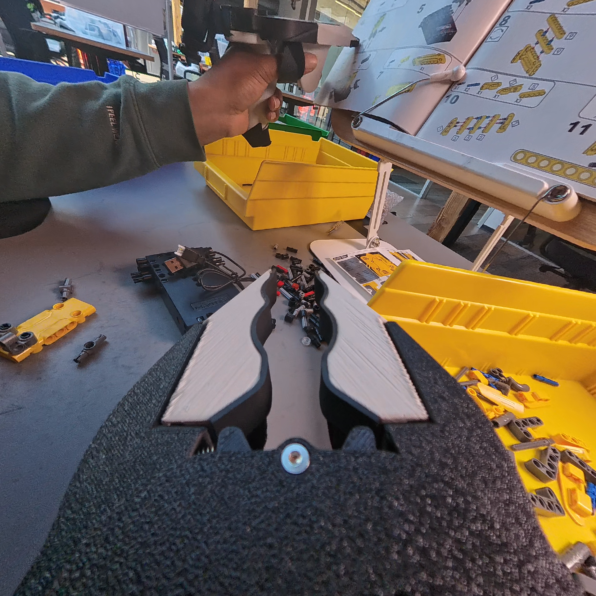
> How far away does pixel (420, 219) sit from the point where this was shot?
About 294.1 cm.
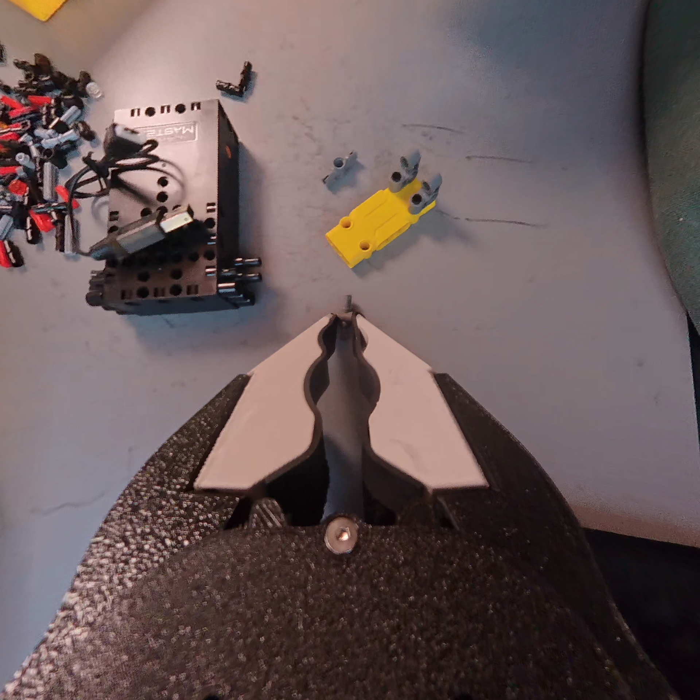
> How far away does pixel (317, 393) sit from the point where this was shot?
About 9.9 cm.
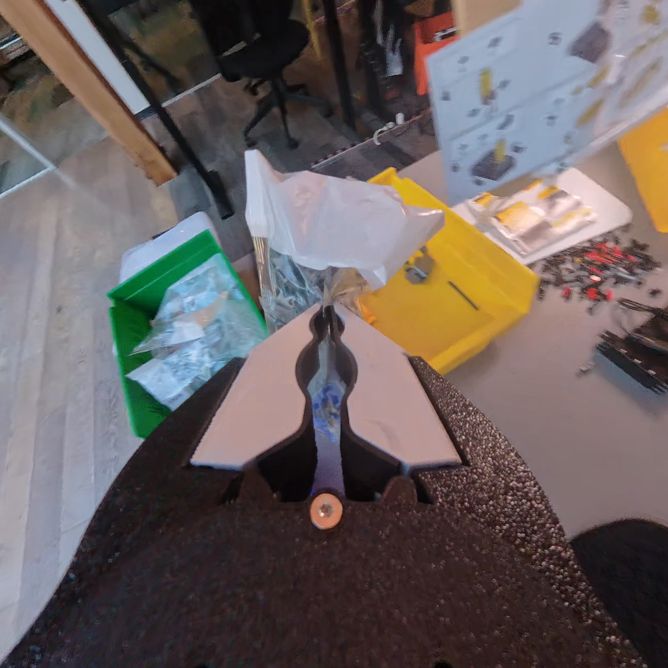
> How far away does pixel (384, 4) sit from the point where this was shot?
About 168.6 cm.
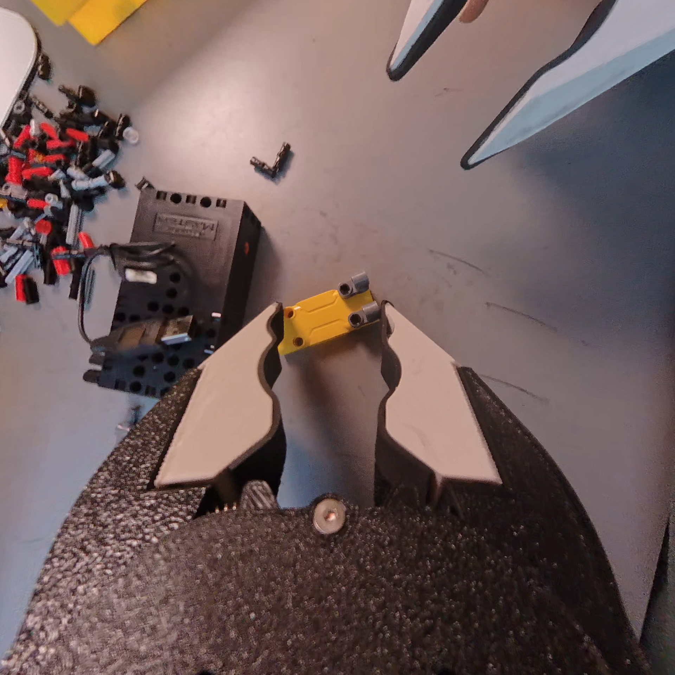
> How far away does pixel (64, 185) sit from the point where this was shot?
About 17.1 cm.
